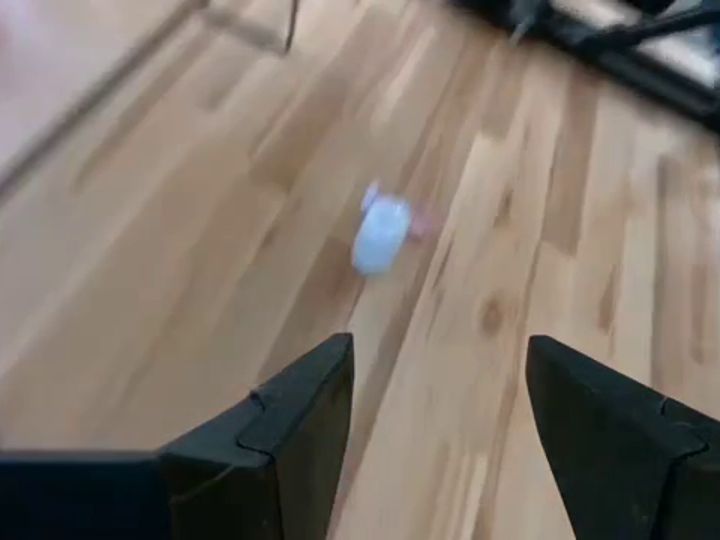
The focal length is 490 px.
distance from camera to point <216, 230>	38.2 cm.
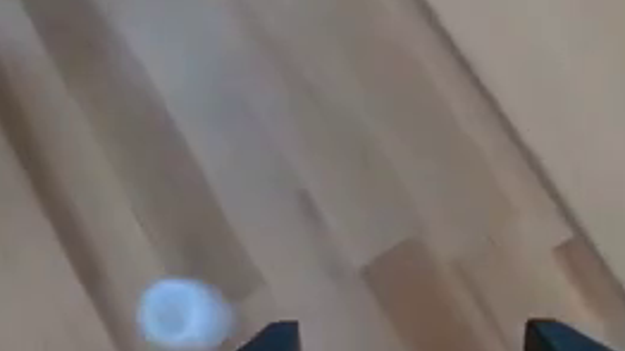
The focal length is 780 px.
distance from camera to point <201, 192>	43.3 cm.
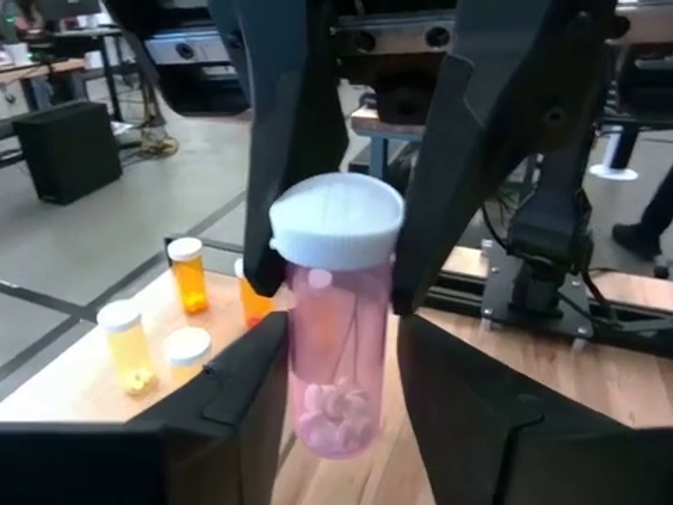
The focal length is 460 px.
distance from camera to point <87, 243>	251.2 cm.
